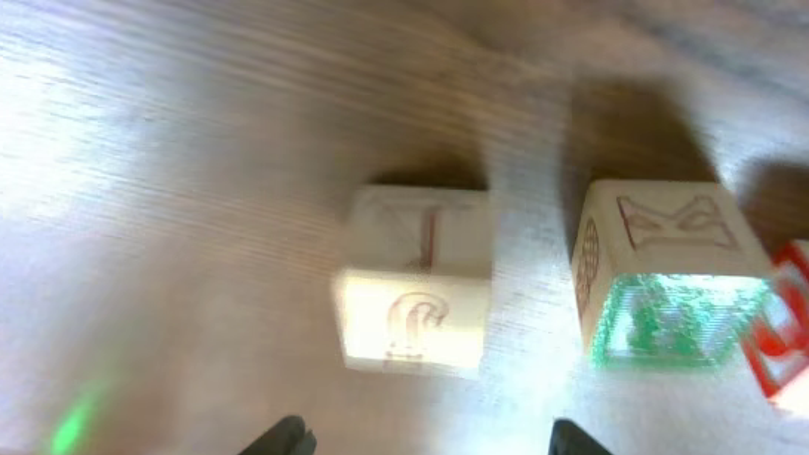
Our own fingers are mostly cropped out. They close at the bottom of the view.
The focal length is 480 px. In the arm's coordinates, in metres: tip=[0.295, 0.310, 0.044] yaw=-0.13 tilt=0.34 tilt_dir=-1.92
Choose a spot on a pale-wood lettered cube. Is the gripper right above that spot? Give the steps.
Pale-wood lettered cube: pixel (417, 298)
Going straight down, the gripper lands at: (431, 365)
Offset right in the image ≈ -0.004 m
Offset up in the image ≈ 0.021 m
Image right, in the arm's axes = (cos(yaw), sin(yaw)) = (cos(-0.13), sin(-0.13)) = (0.992, -0.130)
Image up, in the arm's axes = (-sin(yaw), cos(yaw)) = (0.130, 0.992)
Move = offset right · image right + offset up · image up = -0.004 · (0.992, -0.130) + 0.021 · (0.130, 0.992) = (-0.001, 0.021) m
New position = tip + move = (0.295, 0.310) + (-0.001, 0.021) = (0.294, 0.331) m
Length of the move = √((-0.001)² + 0.021²) = 0.021 m
Lined up (within 0.02 m)? 0.021 ≥ 0.02, so no
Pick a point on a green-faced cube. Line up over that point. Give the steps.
Green-faced cube: pixel (674, 289)
Going straight down, the gripper lands at: (431, 365)
Offset right in the image ≈ 0.043 m
Offset up in the image ≈ 0.030 m
Image right, in the arm's axes = (cos(yaw), sin(yaw)) = (cos(-0.13), sin(-0.13)) = (0.992, -0.130)
Image up, in the arm's axes = (-sin(yaw), cos(yaw)) = (0.130, 0.992)
Move = offset right · image right + offset up · image up = 0.043 · (0.992, -0.130) + 0.030 · (0.130, 0.992) = (0.047, 0.024) m
New position = tip + move = (0.295, 0.310) + (0.047, 0.024) = (0.342, 0.334) m
Length of the move = √(0.047² + 0.024²) = 0.053 m
Lined up to begin with (within 0.02 m)? 0.053 ≥ 0.02, so no
